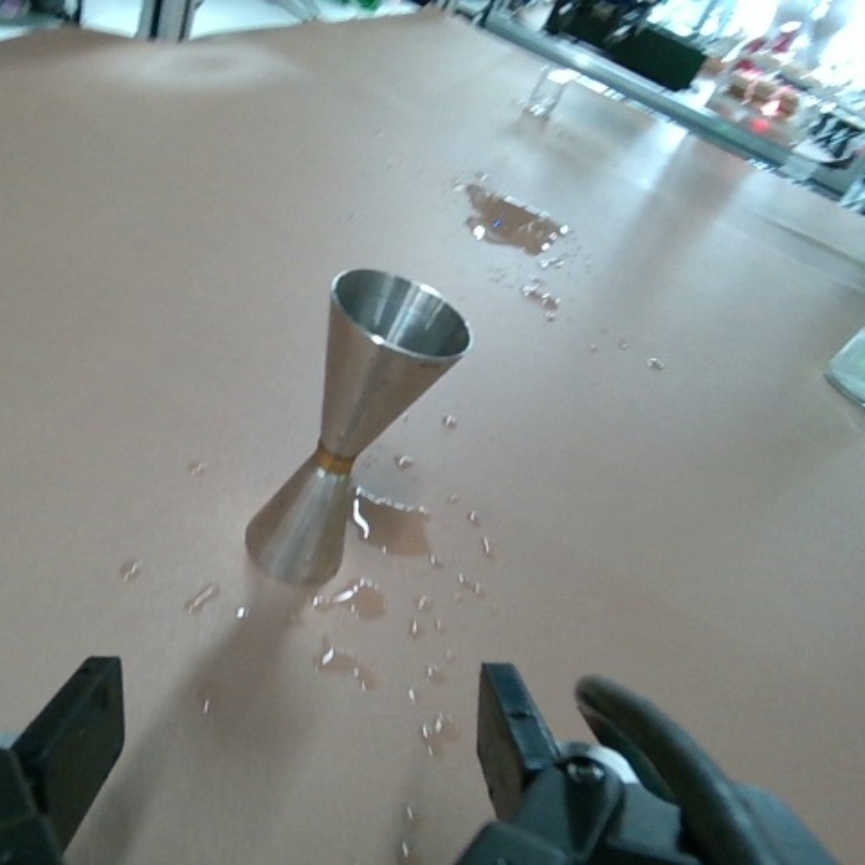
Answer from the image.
Determine, in the wrist camera frame, whether the TCP must shift up or down to point straight at the jigger located at (352, 426).
Answer: up
How far should the end effector advance along its axis to be level with the jigger located at (352, 426) in mm? Digits only.
Answer: 76
Lateral offset direction of the jigger located at (352, 426) relative to the TCP: left or right?
Answer: right
